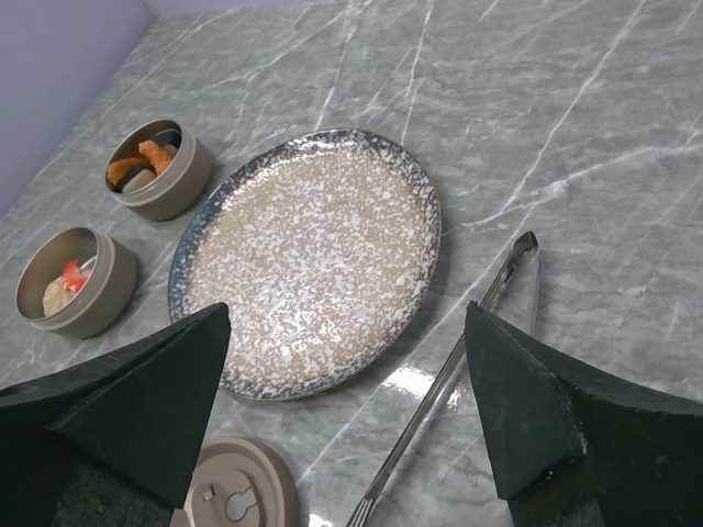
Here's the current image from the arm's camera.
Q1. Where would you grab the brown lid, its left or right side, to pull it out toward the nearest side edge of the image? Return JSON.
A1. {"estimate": "left"}

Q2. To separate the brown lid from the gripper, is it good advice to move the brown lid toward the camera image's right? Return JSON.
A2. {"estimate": "no"}

